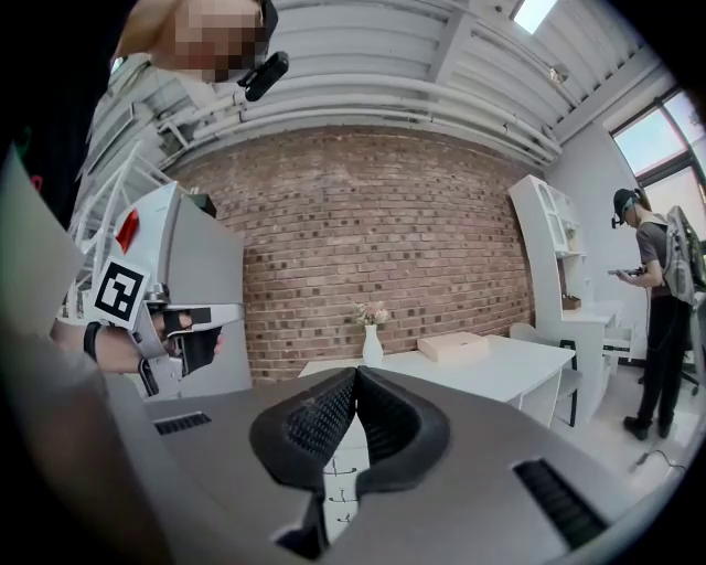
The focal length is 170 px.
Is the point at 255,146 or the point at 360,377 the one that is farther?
the point at 255,146

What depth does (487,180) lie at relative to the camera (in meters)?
1.153

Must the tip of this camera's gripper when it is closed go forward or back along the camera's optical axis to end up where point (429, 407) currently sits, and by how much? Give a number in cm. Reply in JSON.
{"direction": "back", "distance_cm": 4.9}

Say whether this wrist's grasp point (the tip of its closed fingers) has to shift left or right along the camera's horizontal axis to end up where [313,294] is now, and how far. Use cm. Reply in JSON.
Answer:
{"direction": "left", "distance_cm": 23.7}

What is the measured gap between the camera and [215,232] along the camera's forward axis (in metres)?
0.680

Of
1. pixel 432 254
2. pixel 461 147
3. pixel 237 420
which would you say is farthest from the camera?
pixel 461 147

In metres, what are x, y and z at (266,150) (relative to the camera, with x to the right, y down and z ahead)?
(-0.750, -1.152, 1.095)

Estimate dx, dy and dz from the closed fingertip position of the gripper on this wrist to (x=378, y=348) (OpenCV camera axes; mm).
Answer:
(135, 273, 725)

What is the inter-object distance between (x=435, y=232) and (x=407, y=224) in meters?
0.207

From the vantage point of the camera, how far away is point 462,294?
1.029 metres

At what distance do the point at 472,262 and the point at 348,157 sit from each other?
48.29 inches

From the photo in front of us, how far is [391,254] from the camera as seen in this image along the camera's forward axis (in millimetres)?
1032

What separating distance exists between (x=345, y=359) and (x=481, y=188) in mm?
1763

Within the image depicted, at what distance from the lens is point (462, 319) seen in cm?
101.1

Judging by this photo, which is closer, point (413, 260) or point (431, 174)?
point (413, 260)

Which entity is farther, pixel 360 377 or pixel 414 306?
pixel 414 306

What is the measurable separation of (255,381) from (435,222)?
1642 millimetres

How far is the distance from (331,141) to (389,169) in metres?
0.552

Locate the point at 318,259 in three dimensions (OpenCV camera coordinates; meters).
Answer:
(-0.223, -0.159, 1.009)

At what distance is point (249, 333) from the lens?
0.947m

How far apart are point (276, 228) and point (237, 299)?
0.513 metres

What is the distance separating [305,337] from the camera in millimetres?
960

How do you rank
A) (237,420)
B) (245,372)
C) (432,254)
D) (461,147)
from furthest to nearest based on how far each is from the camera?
(461,147)
(432,254)
(245,372)
(237,420)

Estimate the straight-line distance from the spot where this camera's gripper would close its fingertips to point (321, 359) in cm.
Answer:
94.9

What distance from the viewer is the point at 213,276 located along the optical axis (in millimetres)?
672

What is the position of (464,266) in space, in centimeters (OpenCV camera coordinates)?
(78.2, -13.5, 105.1)

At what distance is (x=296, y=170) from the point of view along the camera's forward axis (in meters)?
1.075
